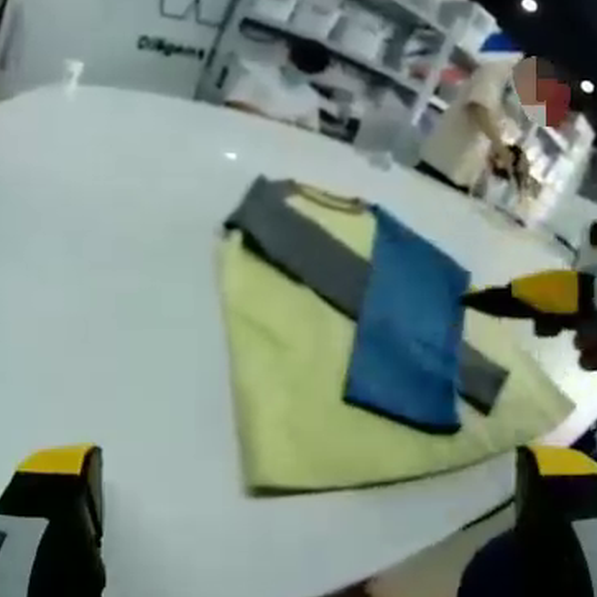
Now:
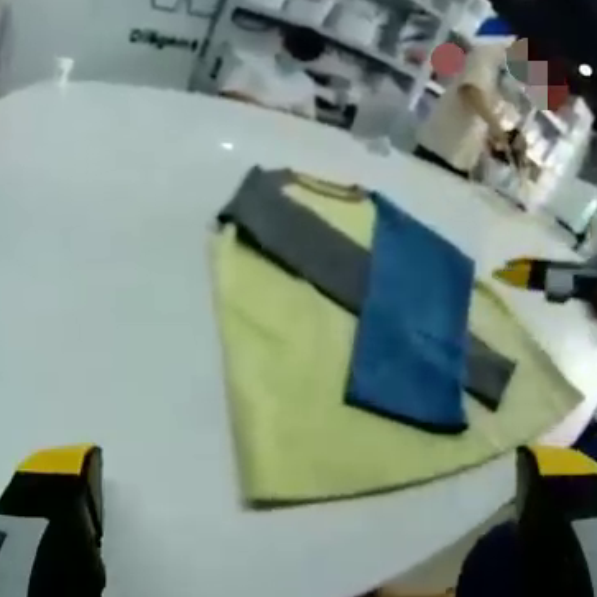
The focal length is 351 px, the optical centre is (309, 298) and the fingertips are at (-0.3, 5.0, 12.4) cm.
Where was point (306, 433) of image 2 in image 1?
[306, 429]
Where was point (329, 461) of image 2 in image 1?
[328, 455]
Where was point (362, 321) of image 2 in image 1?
[361, 327]
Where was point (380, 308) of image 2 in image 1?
[379, 315]
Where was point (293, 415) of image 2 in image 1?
[294, 412]
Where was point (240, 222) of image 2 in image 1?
[246, 230]
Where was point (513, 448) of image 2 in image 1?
[511, 448]
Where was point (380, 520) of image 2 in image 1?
[377, 511]
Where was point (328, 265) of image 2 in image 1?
[329, 274]
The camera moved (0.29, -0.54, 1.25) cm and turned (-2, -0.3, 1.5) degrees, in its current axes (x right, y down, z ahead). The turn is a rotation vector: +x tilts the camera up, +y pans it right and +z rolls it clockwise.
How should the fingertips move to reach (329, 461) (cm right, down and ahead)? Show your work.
Same point in image 1: (328, 455)
Lens distortion: noticeable, but triangulation still works here
With the camera's turn undone = (328, 455) rotated by (2, 0.3, -1.5) degrees = (333, 440)
Parallax in y = 440 - 461 = -21 px
Pixels from centre = 440 - 298 = 142 px
Depth = (focal length * move down - pixels from centre * move ahead) / parallax = (351 * (-0.54) - 142 * 1.25) / (-21) = (-189.54 - 177.5) / (-21) = -367.04 / (-21) = 17.5 cm
Right of the camera: about 1.1 cm
Down from the camera: about 8.8 cm
Offset = (right, down, depth) - fingertips = (1.1, 8.8, 17.5) - (-0.3, 5.0, 12.4) = (1.4, 3.8, 5.1) cm
Is that point where the fingertips would close? no
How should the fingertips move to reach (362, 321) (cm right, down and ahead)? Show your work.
Same point in image 1: (361, 327)
Lens distortion: small
With the camera's turn undone = (361, 327) rotated by (2, 0.3, -1.5) degrees = (363, 313)
Parallax in y = 313 - 321 = -8 px, too small to triangulate
Estimated depth: about 26.9 cm
Right of the camera = (x - centre x) * depth / focal length = (362 - 309) * 26.9 / 351 = 4.1 cm
Down from the camera = (y - centre y) * depth / focal length = (321 - 298) * 26.9 / 351 = 1.8 cm
Offset = (right, down, depth) - fingertips = (4.1, 1.8, 26.9) - (-0.3, 5.0, 12.4) = (4.4, -3.2, 14.5) cm
Is that point where the fingertips would close? no
